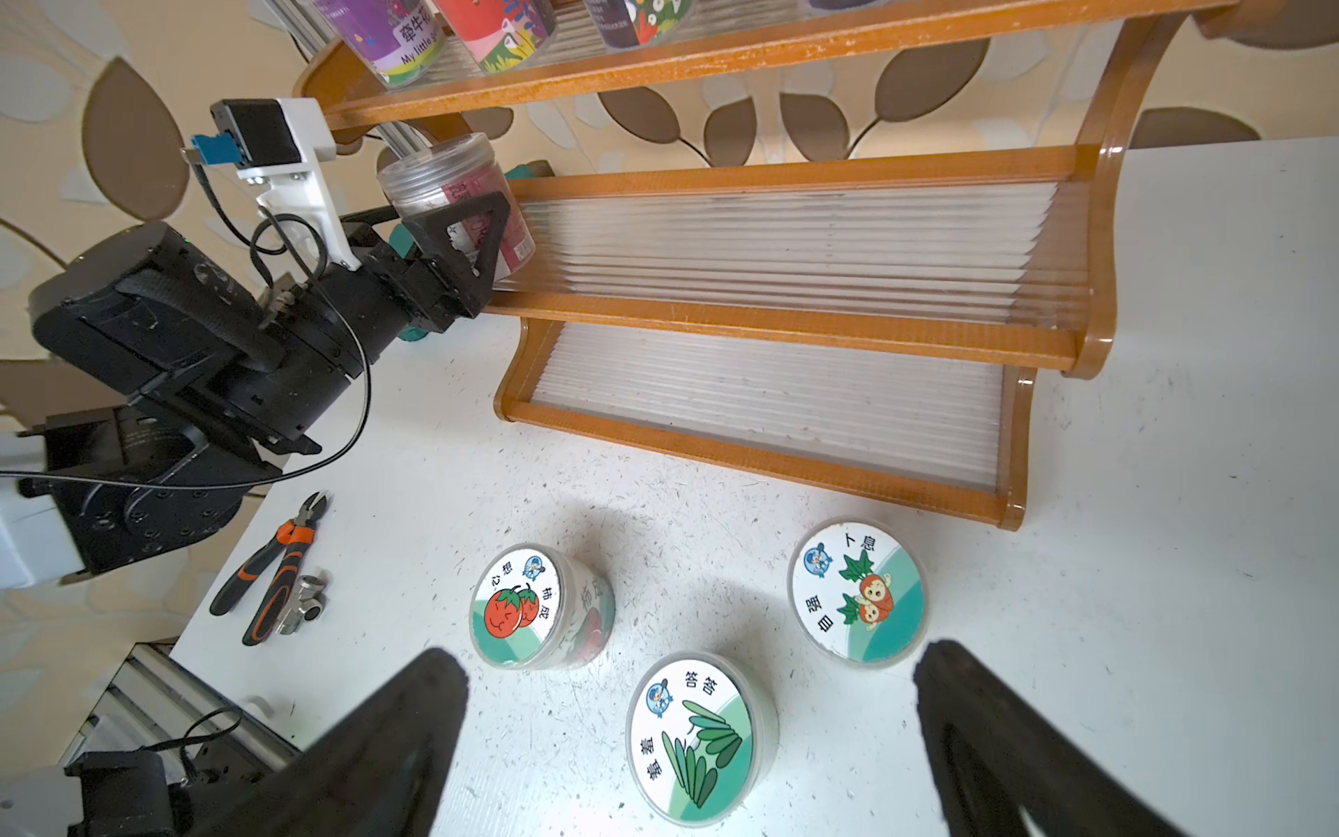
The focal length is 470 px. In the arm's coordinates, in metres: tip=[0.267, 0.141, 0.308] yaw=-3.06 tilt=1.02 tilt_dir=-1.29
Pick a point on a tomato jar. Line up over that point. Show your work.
Tomato jar: pixel (541, 608)
Where the gripper would land: (808, 695)
Offset right in the image ≈ -0.176 m
Offset up in the image ≈ 0.049 m
Image right, in the arm's axes = (cos(yaw), sin(yaw)) = (cos(-3.06), sin(-3.06)) = (-0.997, -0.082)
Image up, in the arm's axes = (-sin(yaw), cos(yaw)) = (0.082, -0.997)
Move = offset right * image right + offset up * image up = -0.176 * (-0.997, -0.082) + 0.049 * (0.082, -0.997) = (0.179, -0.034) m
Goal = tip + move = (0.267, 0.141) + (0.179, -0.034) = (0.446, 0.107) m
Length of the move = sqrt(0.179^2 + (-0.034)^2) = 0.182 m
Lined up to begin with (within 0.02 m)? 0.182 >= 0.02, so no
